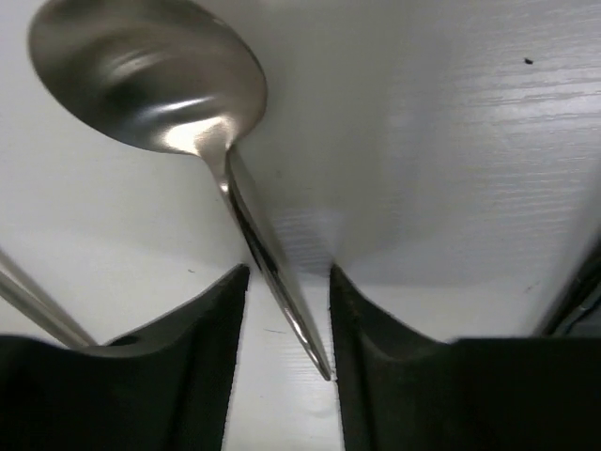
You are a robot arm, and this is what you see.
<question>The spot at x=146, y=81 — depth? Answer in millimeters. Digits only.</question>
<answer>92</answer>
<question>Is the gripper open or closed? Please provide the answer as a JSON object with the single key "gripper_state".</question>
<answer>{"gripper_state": "open"}</answer>
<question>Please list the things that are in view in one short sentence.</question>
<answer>A metal spoon, two dark gripper fingers, part of a metallic object at the left and part of a dark object at the right are visible on a pale surface.</answer>
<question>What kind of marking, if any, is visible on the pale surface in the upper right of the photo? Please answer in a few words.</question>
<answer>A small dark speck.</answer>
